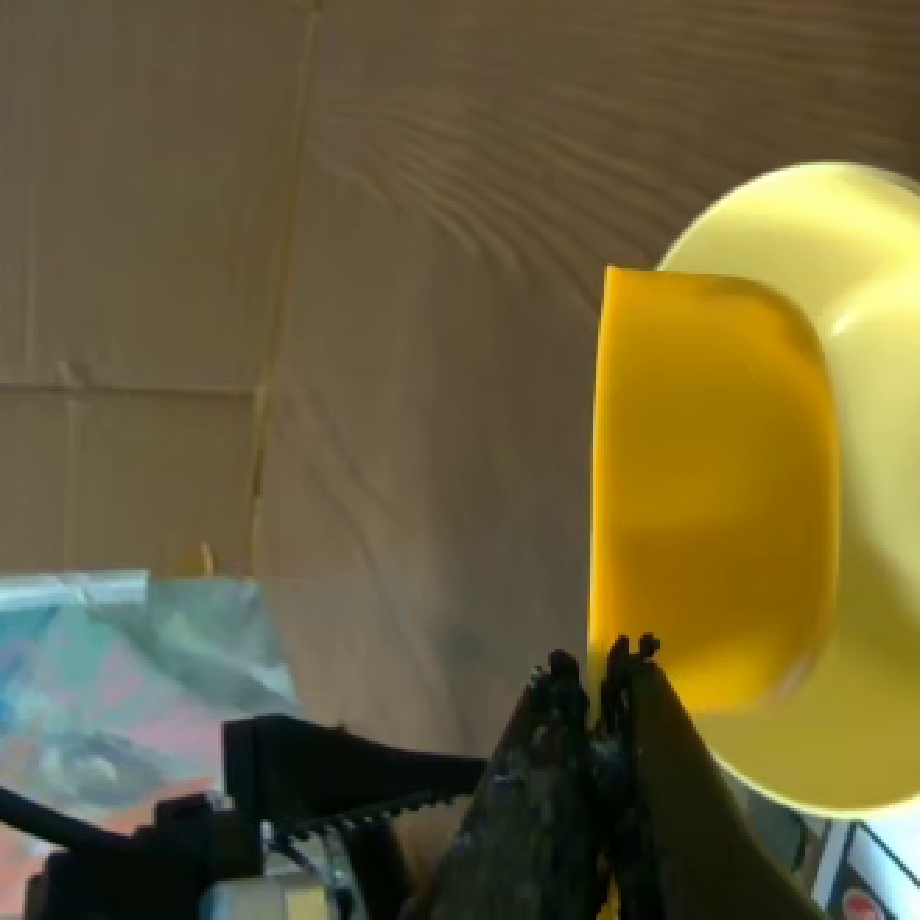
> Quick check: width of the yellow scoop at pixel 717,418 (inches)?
About 1.2 in.
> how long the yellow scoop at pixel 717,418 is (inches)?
It's 2.1 in long.
